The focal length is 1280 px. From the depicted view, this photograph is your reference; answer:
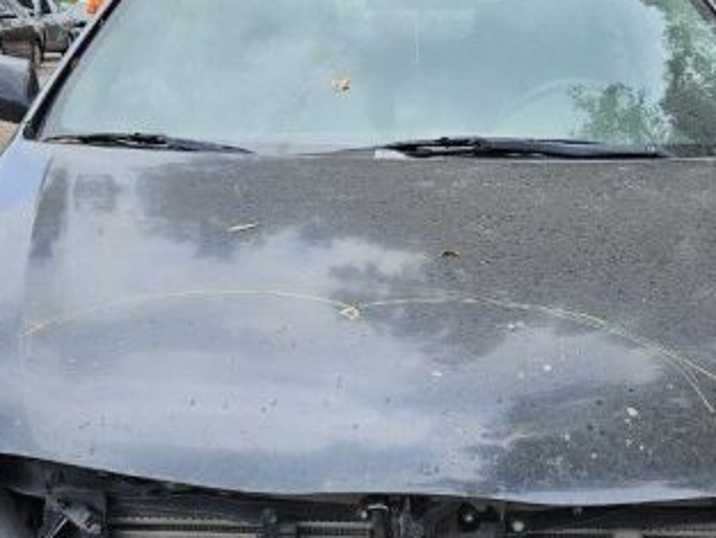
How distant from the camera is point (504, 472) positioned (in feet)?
5.71

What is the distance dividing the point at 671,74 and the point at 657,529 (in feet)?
4.85

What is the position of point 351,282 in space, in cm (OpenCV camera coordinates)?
(-1, 2, 210)

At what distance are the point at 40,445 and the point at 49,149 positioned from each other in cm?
109

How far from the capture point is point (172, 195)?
8.10 feet

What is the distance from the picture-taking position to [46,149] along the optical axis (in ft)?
9.00

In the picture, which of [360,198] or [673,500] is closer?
[673,500]

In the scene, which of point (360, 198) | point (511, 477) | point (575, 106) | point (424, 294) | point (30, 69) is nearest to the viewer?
point (511, 477)

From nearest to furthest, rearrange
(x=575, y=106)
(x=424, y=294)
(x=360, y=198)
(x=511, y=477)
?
(x=511, y=477) < (x=424, y=294) < (x=360, y=198) < (x=575, y=106)

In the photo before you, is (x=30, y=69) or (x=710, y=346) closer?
(x=710, y=346)

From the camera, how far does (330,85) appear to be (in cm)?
298

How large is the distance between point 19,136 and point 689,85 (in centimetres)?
153

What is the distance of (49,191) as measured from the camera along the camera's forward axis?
2506 millimetres

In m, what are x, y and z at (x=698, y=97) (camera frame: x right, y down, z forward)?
(0.79, -0.39, 2.97)

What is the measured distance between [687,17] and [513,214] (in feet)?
3.80

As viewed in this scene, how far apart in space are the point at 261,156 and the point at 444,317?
813mm

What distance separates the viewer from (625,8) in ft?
10.7

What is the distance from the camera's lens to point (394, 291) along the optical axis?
2.07 m

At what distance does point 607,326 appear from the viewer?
2.00 meters

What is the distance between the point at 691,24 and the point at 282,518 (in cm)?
195

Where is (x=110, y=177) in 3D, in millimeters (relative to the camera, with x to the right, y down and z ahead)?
(-490, -181, 2566)

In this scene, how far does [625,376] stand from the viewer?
189 centimetres

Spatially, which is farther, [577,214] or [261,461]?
[577,214]
